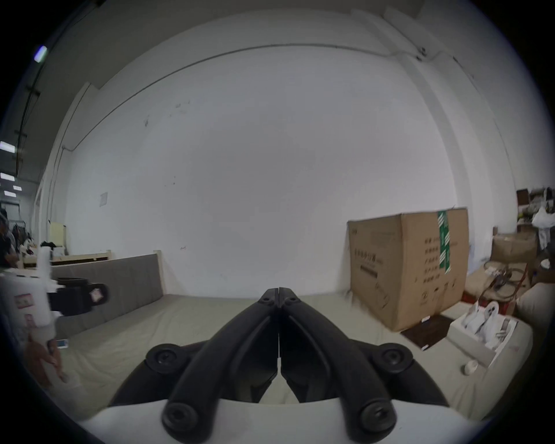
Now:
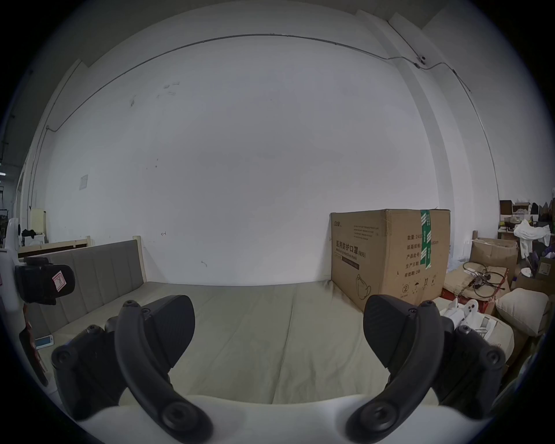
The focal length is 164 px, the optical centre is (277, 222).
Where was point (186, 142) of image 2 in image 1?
[201, 158]
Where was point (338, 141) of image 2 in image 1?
[350, 148]
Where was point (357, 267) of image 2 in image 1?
[375, 275]
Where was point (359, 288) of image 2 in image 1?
[378, 297]
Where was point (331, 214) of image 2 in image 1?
[348, 222]
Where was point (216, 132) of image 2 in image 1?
[229, 148]
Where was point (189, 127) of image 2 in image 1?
[203, 144]
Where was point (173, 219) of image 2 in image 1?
[192, 234]
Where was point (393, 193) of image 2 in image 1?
[409, 196]
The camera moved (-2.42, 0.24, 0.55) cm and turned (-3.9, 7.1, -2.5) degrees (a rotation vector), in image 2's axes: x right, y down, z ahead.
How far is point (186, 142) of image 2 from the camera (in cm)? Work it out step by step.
Match in image 1: (201, 158)
Lens distortion: too large to triangulate
Estimated depth ~ 106.4 cm
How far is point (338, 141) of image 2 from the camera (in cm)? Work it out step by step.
Match in image 1: (350, 148)
Lens distortion: too large to triangulate
Estimated depth ~ 114.2 cm
